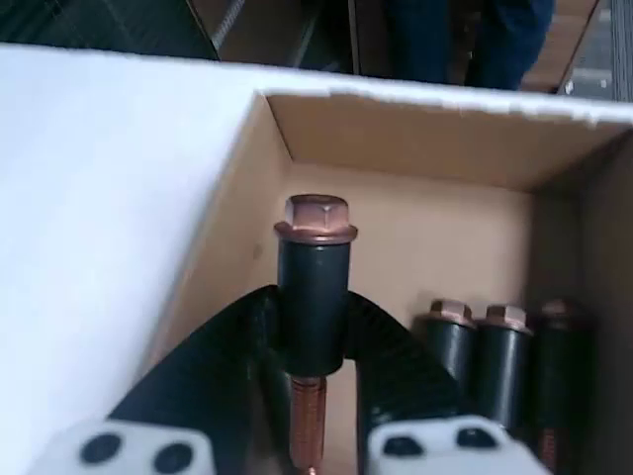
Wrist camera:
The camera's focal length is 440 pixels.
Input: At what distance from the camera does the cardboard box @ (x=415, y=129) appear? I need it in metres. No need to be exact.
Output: 0.19 m
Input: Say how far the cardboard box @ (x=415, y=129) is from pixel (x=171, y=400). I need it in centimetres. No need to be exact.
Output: 15 cm
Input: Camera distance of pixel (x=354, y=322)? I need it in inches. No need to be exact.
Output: 5 in
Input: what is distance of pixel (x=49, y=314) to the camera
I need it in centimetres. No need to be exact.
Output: 22 cm
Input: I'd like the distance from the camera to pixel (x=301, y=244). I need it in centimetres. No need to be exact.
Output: 12 cm
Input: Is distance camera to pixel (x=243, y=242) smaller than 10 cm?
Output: no
